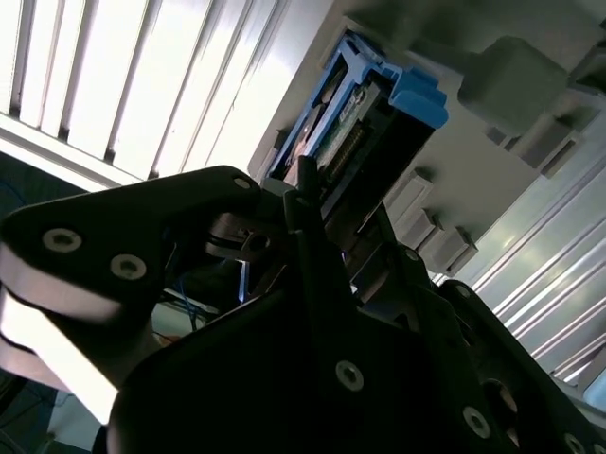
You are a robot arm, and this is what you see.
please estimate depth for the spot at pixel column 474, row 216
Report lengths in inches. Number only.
12.5

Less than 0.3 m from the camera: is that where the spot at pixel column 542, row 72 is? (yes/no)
Yes.

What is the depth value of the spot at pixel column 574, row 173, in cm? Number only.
30.2

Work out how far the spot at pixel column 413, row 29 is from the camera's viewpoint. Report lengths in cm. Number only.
25.3

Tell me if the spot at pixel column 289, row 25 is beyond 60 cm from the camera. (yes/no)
No.

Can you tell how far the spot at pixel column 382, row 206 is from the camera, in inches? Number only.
5.9

